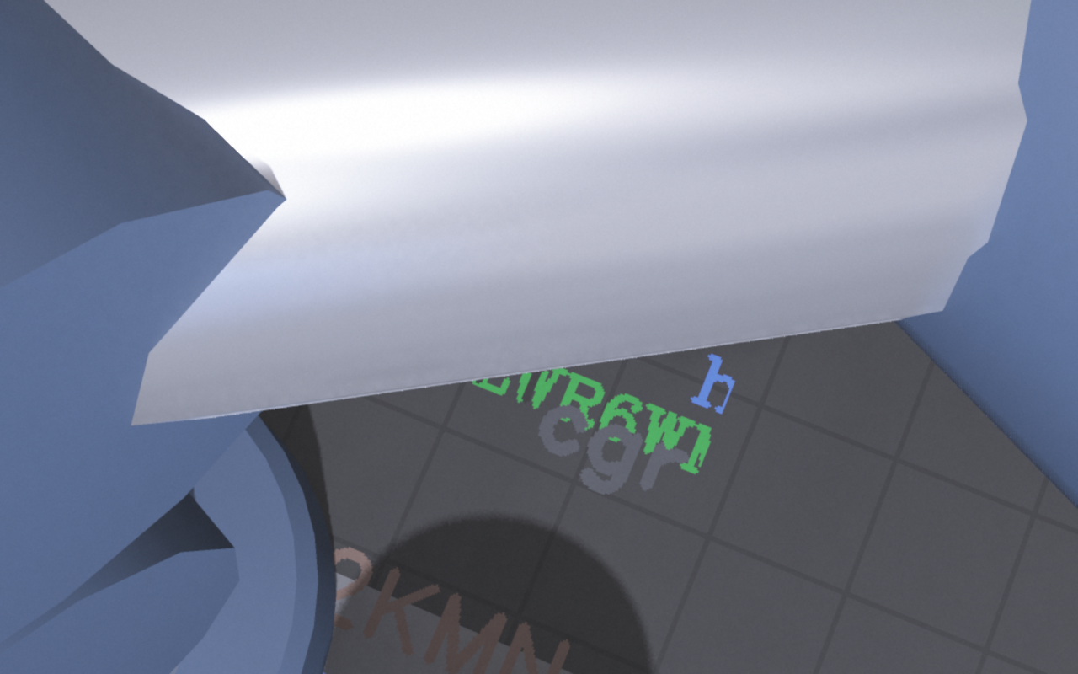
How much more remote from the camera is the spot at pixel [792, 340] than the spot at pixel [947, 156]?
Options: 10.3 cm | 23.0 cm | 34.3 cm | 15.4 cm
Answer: 23.0 cm
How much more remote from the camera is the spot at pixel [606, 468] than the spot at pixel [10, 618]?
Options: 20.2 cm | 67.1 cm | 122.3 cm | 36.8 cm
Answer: 20.2 cm
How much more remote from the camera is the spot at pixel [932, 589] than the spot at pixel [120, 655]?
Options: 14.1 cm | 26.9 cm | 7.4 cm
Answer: 14.1 cm
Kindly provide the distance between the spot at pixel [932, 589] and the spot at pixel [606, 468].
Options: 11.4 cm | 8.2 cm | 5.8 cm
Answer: 8.2 cm
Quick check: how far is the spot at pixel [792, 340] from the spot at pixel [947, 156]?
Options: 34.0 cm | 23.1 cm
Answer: 23.1 cm
